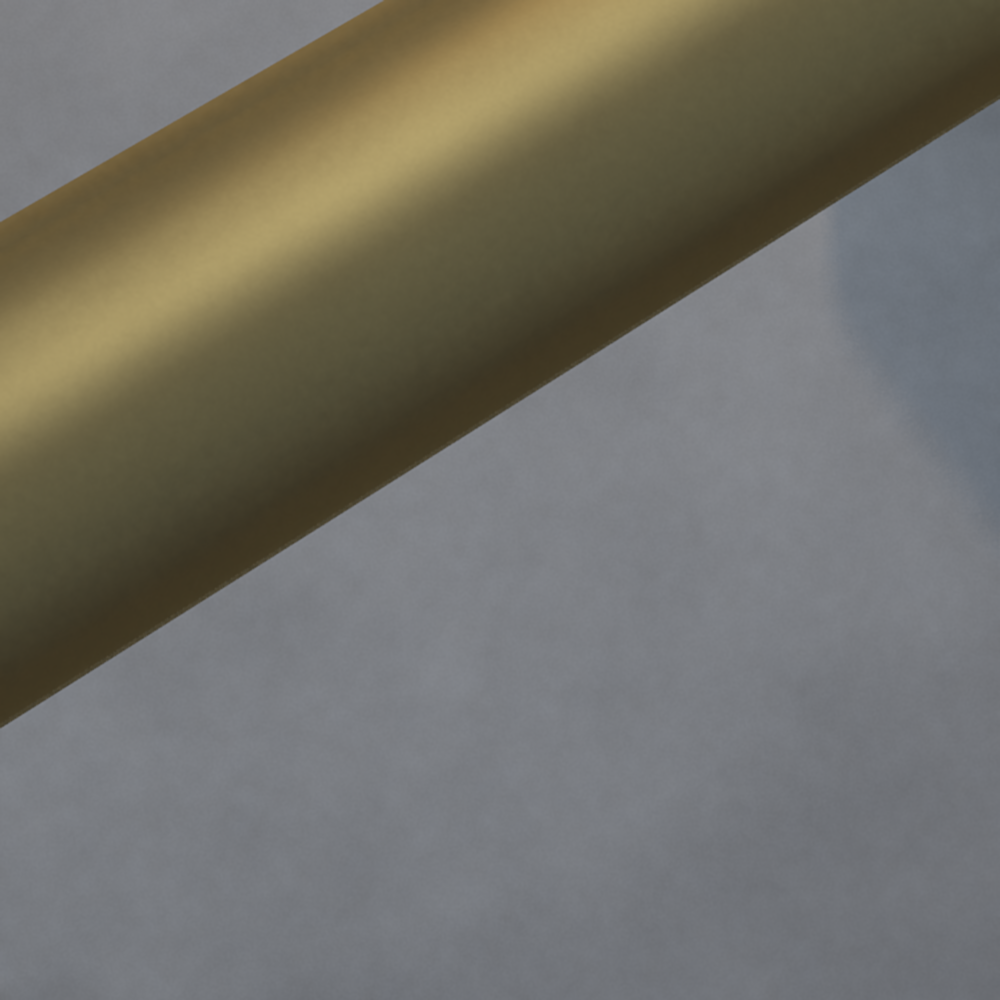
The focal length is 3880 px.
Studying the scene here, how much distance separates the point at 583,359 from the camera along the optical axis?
577 mm

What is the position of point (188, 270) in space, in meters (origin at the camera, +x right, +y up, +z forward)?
(-0.043, 0.031, 0.531)

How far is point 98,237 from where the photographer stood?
53.4 centimetres

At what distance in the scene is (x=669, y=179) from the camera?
0.556 m

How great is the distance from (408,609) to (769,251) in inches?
5.30

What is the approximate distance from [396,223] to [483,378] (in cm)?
2.8

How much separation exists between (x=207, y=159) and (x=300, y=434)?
1.62 inches

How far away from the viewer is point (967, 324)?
1.010 m

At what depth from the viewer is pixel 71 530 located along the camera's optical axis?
1.709 feet

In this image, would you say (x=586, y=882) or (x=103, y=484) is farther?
(x=586, y=882)

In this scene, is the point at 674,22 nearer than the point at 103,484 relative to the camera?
No

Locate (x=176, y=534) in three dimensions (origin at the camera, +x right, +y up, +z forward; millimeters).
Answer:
(-44, -5, 531)

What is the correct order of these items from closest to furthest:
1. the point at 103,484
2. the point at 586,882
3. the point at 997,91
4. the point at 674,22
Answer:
the point at 103,484 → the point at 674,22 → the point at 997,91 → the point at 586,882

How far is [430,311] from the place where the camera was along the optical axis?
21.30 inches

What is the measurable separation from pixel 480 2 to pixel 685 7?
0.097 feet

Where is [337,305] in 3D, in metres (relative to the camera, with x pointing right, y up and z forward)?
(-0.022, 0.027, 0.535)

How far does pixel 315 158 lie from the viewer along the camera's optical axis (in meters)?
0.540

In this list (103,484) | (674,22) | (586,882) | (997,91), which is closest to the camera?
(103,484)

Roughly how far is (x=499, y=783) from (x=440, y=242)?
0.449 meters

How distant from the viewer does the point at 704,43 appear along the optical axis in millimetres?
557

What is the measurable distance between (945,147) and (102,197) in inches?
20.32

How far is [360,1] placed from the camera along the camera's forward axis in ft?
3.395

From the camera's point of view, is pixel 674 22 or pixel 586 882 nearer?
pixel 674 22
